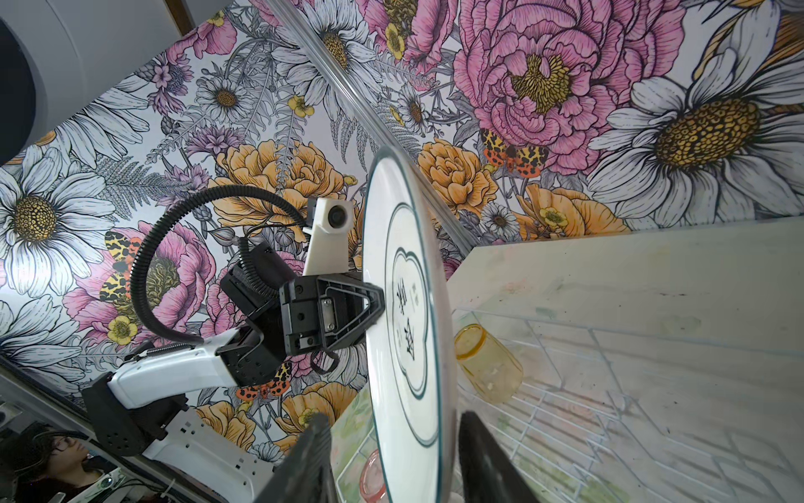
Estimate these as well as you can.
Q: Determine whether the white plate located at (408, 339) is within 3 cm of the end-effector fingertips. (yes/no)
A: no
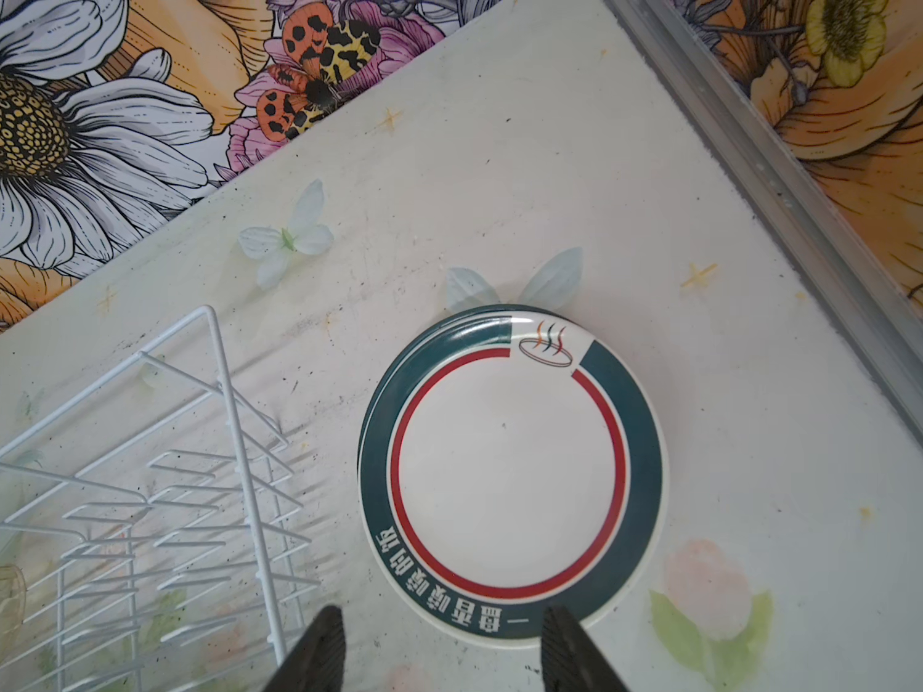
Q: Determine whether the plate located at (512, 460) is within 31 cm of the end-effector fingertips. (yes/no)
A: yes
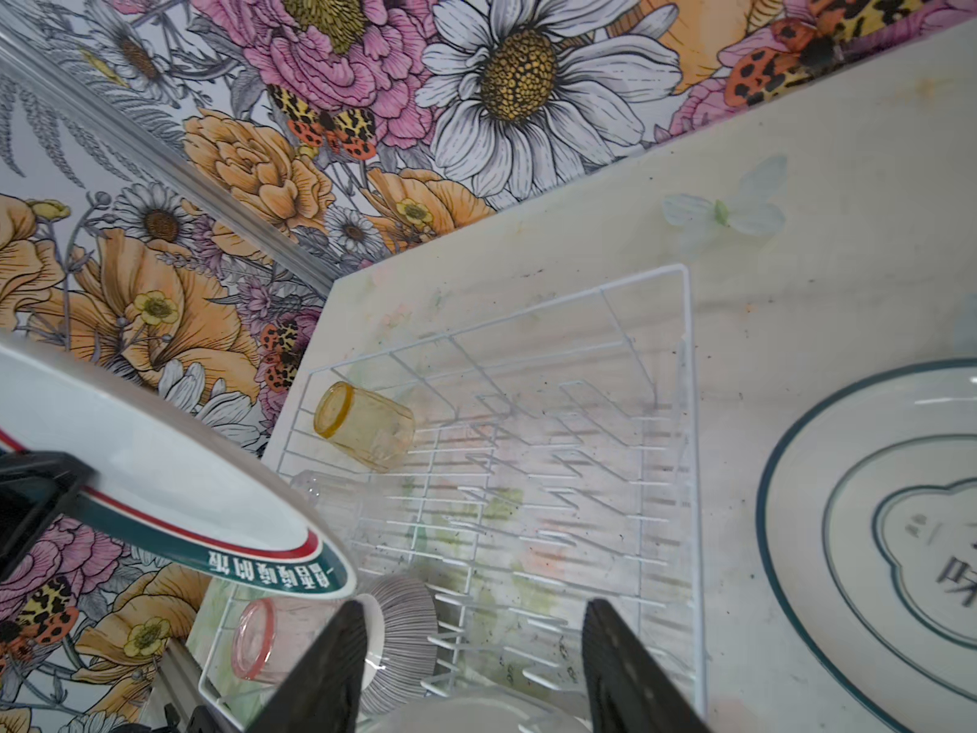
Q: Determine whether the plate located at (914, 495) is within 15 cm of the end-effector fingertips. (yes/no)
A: no
